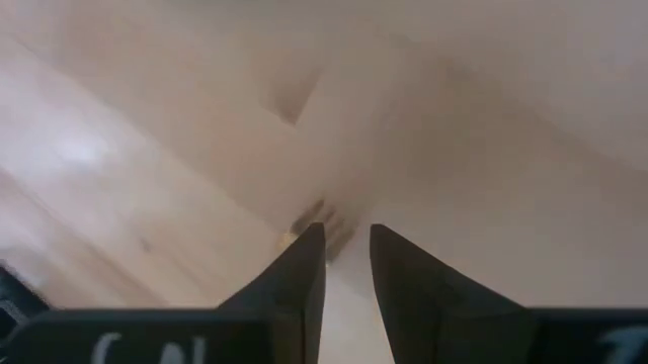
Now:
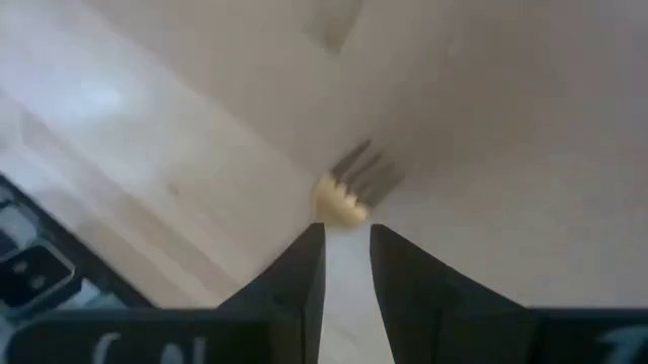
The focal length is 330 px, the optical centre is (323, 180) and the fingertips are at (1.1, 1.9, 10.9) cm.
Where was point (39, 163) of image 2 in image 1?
[5, 218]
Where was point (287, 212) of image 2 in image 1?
[252, 265]
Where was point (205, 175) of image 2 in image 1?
[172, 227]
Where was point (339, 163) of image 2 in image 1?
[299, 220]
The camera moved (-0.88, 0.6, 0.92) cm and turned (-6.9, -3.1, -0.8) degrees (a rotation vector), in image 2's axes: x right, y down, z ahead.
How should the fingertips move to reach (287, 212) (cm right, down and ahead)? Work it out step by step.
Same point in image 1: (252, 265)
Lens distortion: small
With the camera's turn undone = (252, 265) rotated by (6.9, 3.1, 0.8) degrees = (271, 222)
Disparity in x = 271 − 287 = -16 px
Pixels from centre = 271 − 323 = -52 px
Depth = (focal length × move right − pixels from centre × move ahead) / disparity = (330 × (-0.88) − (-52) × 0.92) / (-16) = (-290.4 − (-47.84)) / (-16) = -242.56 / (-16) = 15.2 cm
Right of the camera = (x − centre x) × depth / focal length = (287 − 323) × 15.2 / 330 = -1.7 cm
Down from the camera = (y − centre y) × depth / focal length = (212 − 180) × 15.2 / 330 = 1.5 cm
From the fingertips = (right, down, depth) − fingertips = (-1.7, 1.5, 15.2) − (1.1, 1.9, 10.9) = (-2.8, -0.4, 4.3) cm
If I closed now, would that point be between the fingertips? no
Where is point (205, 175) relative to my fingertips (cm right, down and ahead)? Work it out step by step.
Same point in image 1: (172, 227)
Lens distortion: small
With the camera's turn undone = (172, 227) rotated by (6.9, 3.1, 0.8) degrees = (194, 184)
Disparity in x = 194 − 205 = -11 px
Pixels from centre = 194 − 323 = -129 px
Depth = (focal length × move right − pixels from centre × move ahead) / disparity = (330 × (-0.88) − (-129) × 0.92) / (-11) = (-290.4 − (-118.68)) / (-11) = -171.72 / (-11) = 15.6 cm
Right of the camera = (x − centre x) × depth / focal length = (205 − 323) × 15.6 / 330 = -5.6 cm
Down from the camera = (y − centre y) × depth / focal length = (175 − 180) × 15.6 / 330 = -0.2 cm
From the fingertips = (right, down, depth) − fingertips = (-5.6, -0.2, 15.6) − (1.1, 1.9, 10.9) = (-6.7, -2.1, 4.7) cm
If I closed now, would that point be between the fingertips? no
